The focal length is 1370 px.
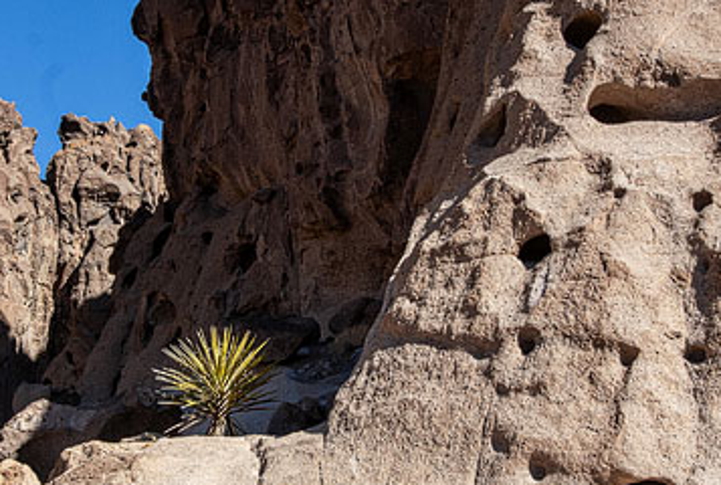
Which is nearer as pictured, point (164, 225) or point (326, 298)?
point (326, 298)

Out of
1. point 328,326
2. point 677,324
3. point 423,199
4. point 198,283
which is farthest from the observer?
point 198,283

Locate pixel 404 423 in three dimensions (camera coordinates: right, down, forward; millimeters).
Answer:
(342, 1387, 10502)

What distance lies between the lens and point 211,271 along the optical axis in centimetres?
2387

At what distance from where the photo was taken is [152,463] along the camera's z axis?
427 inches

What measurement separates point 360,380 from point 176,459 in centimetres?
160

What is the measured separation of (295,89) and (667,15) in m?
11.5

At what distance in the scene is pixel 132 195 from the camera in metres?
46.5

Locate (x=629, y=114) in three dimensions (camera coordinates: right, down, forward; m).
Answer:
(2.40, -1.15, 12.17)

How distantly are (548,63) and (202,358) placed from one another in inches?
189

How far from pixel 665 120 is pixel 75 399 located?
11.9 meters

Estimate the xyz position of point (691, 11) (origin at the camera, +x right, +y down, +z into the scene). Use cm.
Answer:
(294, -206, 1208)

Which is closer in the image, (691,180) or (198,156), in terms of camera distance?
(691,180)

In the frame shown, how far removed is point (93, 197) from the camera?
150 ft

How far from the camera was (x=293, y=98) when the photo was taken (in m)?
23.0

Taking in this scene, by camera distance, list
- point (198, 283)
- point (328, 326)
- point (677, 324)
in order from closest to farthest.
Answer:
point (677, 324) → point (328, 326) → point (198, 283)

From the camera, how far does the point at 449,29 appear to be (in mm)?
17801

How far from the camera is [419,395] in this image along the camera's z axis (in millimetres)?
10639

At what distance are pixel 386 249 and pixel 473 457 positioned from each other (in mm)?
10082

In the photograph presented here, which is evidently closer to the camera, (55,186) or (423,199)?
(423,199)

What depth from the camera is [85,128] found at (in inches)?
1932

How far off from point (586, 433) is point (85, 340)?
19.5m

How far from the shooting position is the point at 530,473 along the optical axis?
32.2 feet
